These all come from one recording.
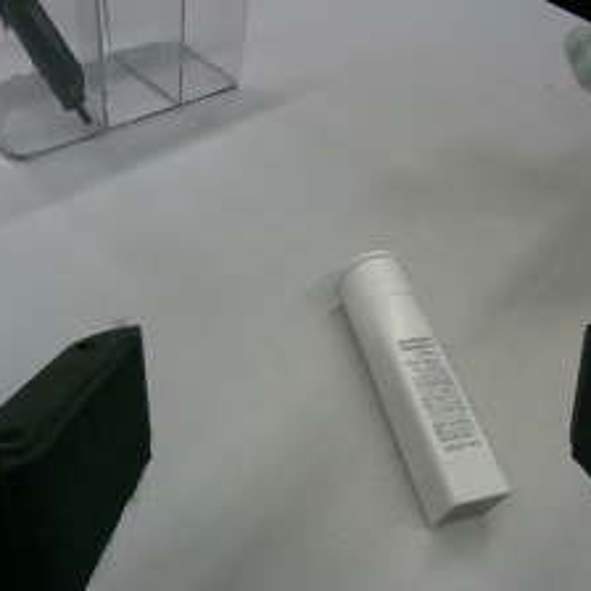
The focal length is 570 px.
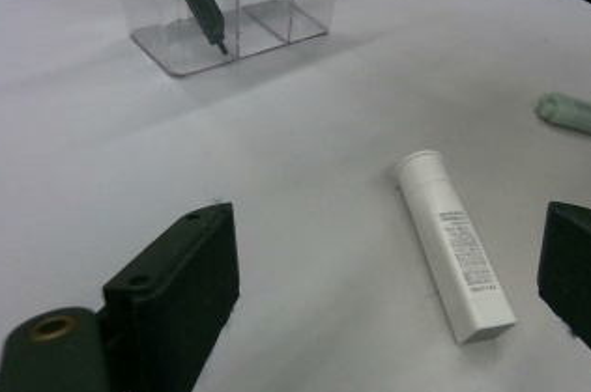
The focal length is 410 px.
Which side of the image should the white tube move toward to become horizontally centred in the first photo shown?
left
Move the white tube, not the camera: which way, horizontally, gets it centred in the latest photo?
left
